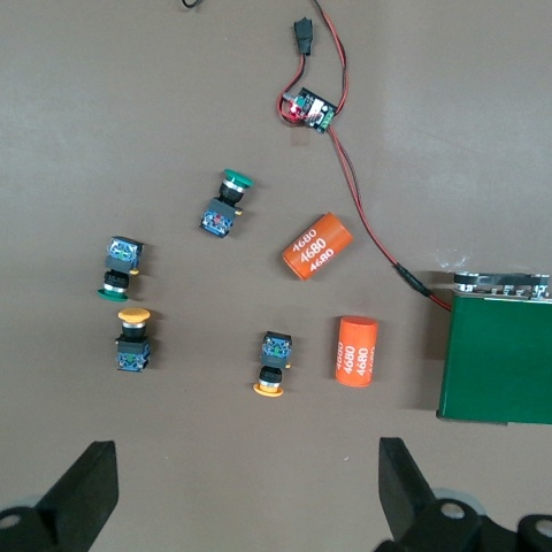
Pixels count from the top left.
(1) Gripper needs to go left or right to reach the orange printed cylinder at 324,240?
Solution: Right
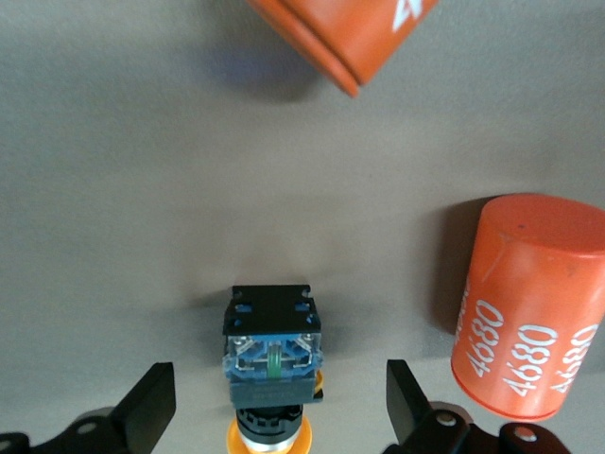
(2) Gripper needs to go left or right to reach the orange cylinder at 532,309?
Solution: Right
